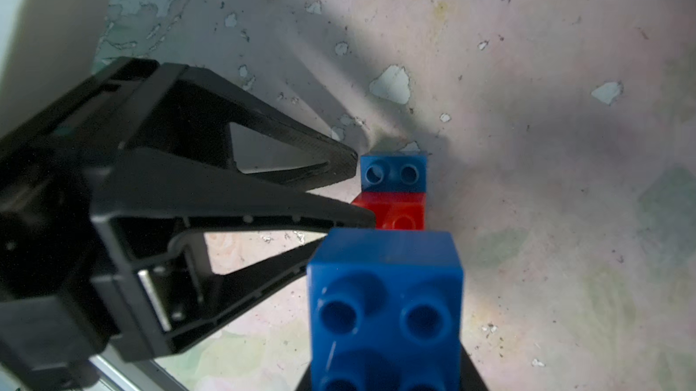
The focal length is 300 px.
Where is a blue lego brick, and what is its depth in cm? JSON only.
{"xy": [394, 172], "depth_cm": 14.3}
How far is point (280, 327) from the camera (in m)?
0.193
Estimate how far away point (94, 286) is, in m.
0.077
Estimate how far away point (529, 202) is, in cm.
15.4
